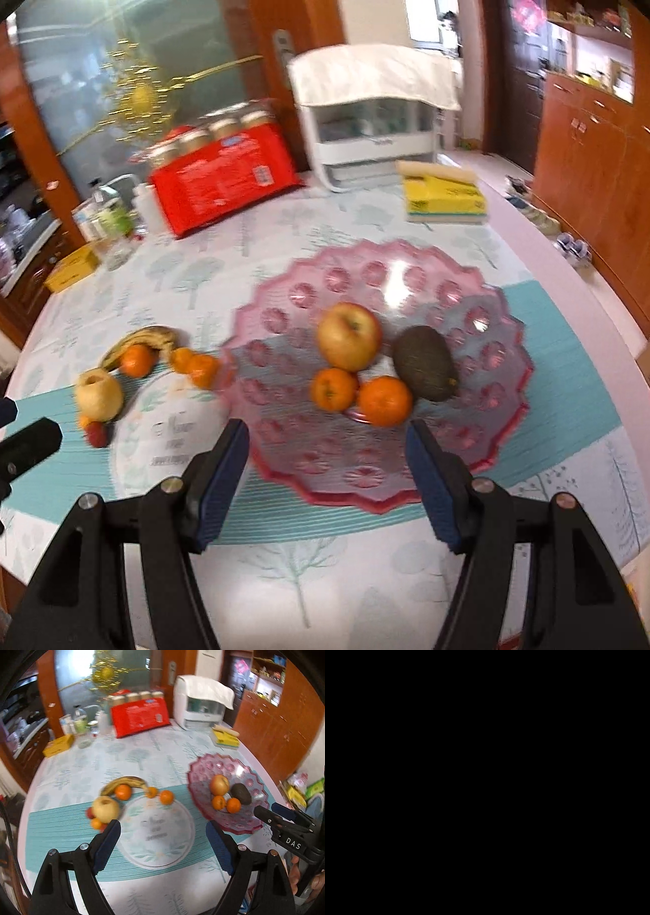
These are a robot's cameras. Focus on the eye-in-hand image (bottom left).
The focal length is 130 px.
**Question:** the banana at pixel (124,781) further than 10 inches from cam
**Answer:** yes

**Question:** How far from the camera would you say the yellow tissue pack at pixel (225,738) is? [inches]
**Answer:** 19.6 inches

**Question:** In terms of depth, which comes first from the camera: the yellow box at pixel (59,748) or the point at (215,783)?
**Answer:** the point at (215,783)

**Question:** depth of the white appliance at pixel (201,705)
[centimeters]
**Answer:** 49.3 centimeters

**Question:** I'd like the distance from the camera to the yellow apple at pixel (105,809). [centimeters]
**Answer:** 26.1 centimeters

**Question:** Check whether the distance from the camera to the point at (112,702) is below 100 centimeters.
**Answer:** yes

